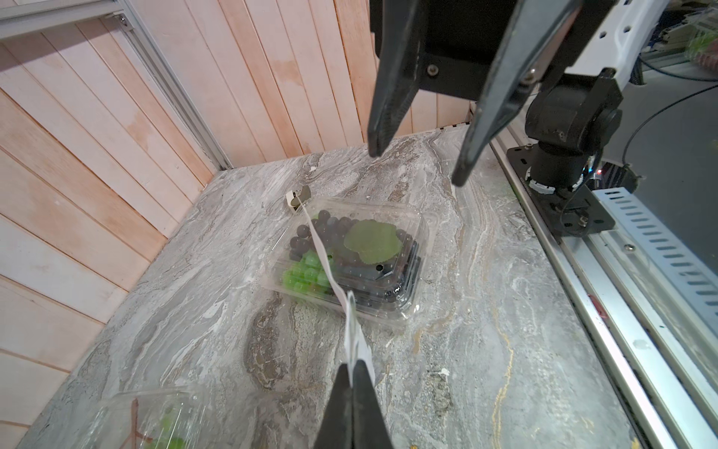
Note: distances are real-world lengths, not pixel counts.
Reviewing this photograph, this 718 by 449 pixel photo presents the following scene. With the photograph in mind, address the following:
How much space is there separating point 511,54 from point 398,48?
1.48 inches

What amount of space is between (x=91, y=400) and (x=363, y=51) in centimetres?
74.3

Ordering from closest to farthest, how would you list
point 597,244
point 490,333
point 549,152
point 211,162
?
point 490,333, point 597,244, point 549,152, point 211,162

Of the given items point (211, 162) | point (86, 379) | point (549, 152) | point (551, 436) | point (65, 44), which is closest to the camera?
point (551, 436)

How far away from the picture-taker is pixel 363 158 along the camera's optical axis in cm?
57.4

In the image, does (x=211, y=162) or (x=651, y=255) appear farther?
(x=211, y=162)

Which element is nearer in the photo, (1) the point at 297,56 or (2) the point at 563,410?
(2) the point at 563,410

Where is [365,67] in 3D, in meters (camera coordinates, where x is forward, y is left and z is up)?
(0.581, -0.031, 0.351)

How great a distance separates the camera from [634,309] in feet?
0.849

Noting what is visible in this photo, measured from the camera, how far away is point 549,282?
29.4cm

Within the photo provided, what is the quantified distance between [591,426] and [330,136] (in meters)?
0.682

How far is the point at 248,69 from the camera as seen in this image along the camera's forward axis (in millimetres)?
607

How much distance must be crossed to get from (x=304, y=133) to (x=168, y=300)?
1.597ft

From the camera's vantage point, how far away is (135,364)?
0.370m

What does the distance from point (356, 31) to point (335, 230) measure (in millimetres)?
450

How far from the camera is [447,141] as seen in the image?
0.533 meters

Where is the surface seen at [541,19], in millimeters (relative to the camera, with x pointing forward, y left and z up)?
(77, -58, 60)

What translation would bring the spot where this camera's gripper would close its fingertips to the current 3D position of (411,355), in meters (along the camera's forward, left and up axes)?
(0.187, -0.066, -0.081)

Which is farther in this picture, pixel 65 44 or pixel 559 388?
pixel 65 44

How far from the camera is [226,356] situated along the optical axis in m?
0.341

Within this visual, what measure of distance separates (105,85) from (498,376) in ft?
2.663

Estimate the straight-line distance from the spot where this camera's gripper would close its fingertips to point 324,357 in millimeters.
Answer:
233

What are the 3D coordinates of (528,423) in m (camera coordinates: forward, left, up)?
(0.223, -0.157, -0.161)

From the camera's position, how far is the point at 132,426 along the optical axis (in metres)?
0.312

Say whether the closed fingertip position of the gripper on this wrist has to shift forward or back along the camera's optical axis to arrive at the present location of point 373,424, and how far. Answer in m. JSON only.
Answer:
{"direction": "back", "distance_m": 0.030}

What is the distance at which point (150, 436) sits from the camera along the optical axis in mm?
299

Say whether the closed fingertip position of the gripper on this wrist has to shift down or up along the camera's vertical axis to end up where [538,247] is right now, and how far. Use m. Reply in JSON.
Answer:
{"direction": "up", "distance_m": 0.029}
